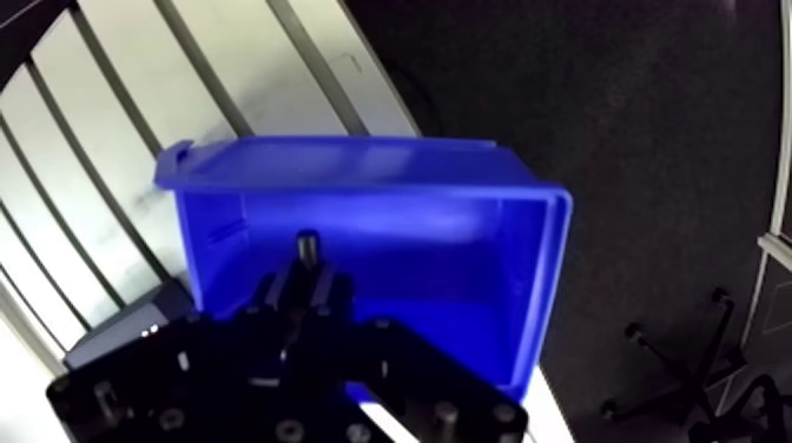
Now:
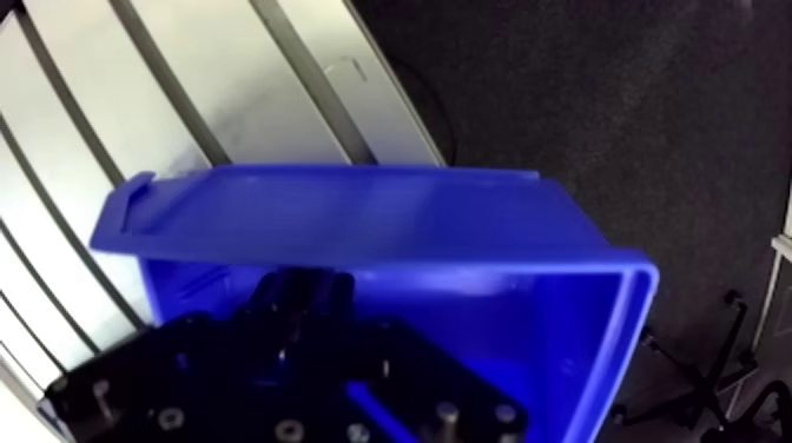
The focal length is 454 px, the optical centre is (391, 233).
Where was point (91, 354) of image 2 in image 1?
[116, 308]
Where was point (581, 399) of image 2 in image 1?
[528, 310]
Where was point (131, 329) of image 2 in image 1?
[157, 282]
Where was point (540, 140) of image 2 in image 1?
[528, 141]
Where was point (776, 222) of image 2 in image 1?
[761, 221]
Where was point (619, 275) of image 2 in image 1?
[544, 201]
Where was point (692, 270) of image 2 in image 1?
[679, 267]
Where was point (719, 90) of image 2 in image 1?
[703, 92]
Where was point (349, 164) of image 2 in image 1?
[347, 135]
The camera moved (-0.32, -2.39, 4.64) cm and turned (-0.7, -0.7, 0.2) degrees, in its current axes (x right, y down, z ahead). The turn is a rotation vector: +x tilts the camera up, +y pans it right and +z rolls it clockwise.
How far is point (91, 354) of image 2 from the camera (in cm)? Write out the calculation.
Match in image 1: (116, 308)
Lens distortion: too large to triangulate
Estimated depth ≈ 22.4 cm
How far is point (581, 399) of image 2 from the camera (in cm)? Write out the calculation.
Match in image 1: (528, 310)
Lens distortion: too large to triangulate
Estimated depth ≈ 12.6 cm
